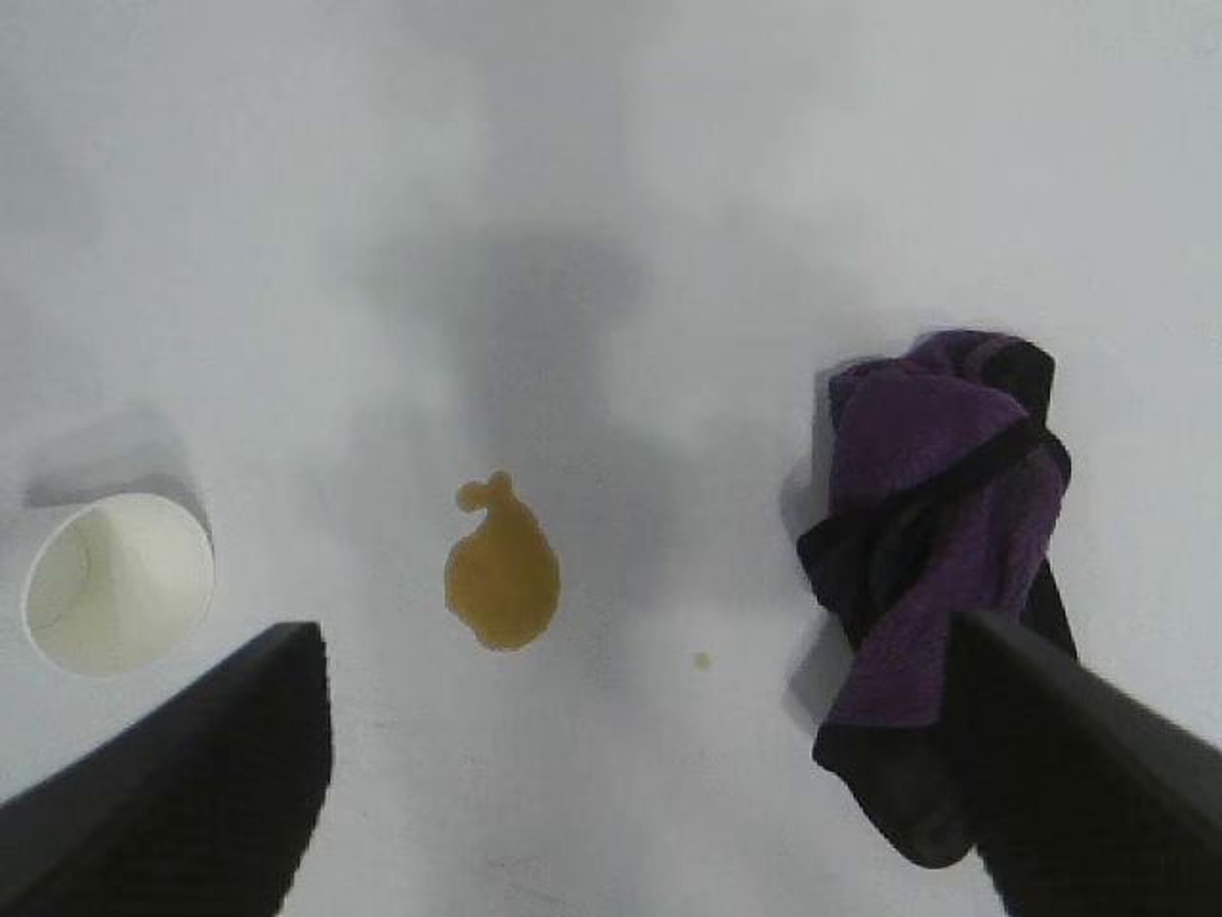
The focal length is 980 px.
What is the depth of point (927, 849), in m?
0.253
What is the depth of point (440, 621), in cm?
33.3
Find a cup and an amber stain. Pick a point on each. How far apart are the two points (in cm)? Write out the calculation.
Cup: at (107, 577), depth ≈ 38.3 cm
Amber stain: at (503, 572), depth ≈ 32.7 cm
Gap across the image ≈ 16.0 cm
Depth gap = 38.3 - 32.7 = 5.6 cm
Total distance = √(gap across the image² + depth gap²) = √(16.0² + 5.6²) = 17.0 cm
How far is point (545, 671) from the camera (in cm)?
31.8
